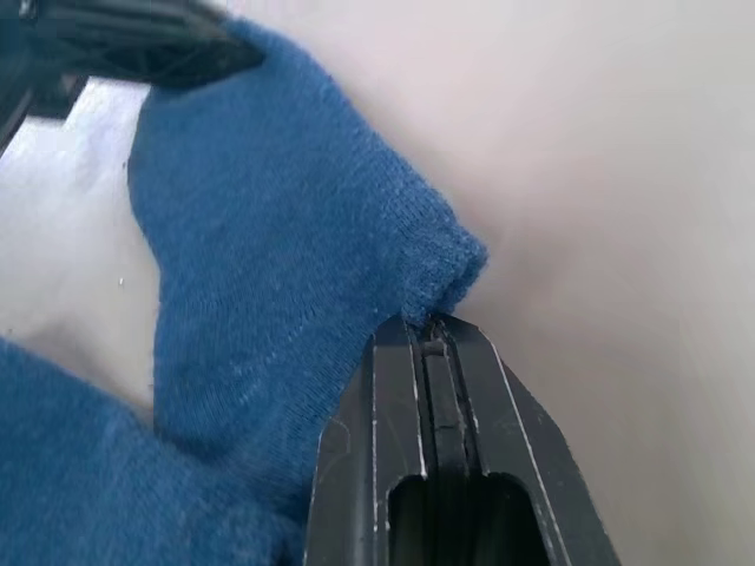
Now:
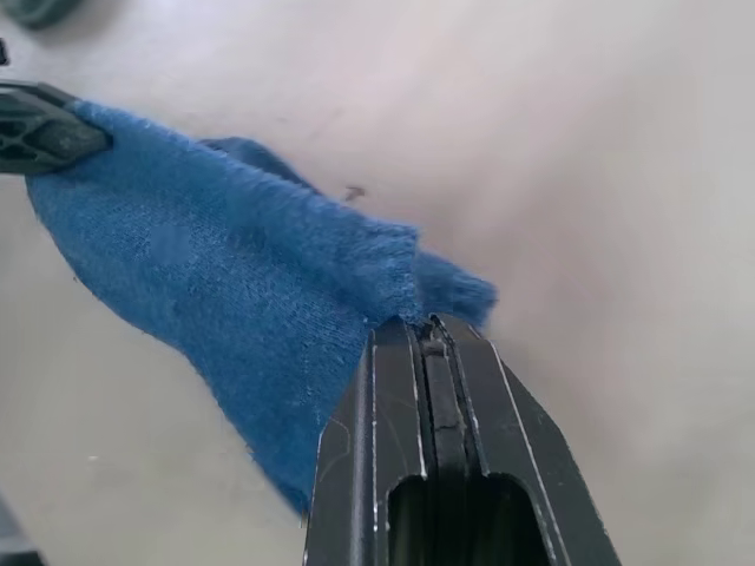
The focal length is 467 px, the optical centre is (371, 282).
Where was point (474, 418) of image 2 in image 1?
on the gripper
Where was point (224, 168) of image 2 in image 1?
moved
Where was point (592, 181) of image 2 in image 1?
[588, 344]
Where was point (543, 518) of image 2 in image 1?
on the gripper
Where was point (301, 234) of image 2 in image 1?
moved
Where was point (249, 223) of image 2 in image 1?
moved
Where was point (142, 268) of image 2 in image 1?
moved
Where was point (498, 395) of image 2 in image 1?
on the gripper
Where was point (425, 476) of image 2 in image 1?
on the gripper
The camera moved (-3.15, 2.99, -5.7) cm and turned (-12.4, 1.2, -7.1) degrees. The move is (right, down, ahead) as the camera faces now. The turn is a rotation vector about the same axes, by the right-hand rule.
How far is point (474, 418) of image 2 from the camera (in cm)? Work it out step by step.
Same point in image 1: it moves with the camera, so can't triangulate
Depth by eye ≈ 6.2 cm
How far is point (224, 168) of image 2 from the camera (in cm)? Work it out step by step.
Same point in image 1: it moved, so can't triangulate
Depth by eye ≈ 13.6 cm
